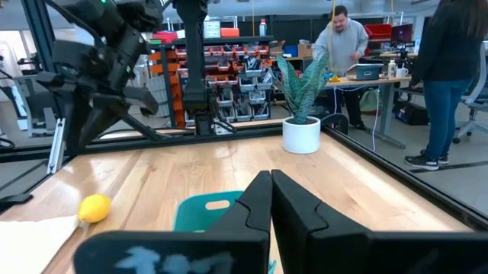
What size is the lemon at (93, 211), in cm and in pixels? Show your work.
True size ≈ 4.0 cm
Edges: (93, 222), (95, 194)
Apparent size = √((95 − 93)² + (222 − 194)²) = 28 px
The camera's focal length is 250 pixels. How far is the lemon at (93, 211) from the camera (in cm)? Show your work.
Distance from the camera = focal length × true size ÷ apparent size = 250 × 4.0 ÷ 28 = 35.7 cm
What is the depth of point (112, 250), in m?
0.035
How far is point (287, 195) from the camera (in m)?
0.078
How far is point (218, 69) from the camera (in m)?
1.951
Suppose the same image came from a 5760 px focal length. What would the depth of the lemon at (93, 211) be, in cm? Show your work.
Distance from the camera = focal length × true size ÷ apparent size = 5760 × 4.0 ÷ 28 = 822.9 cm
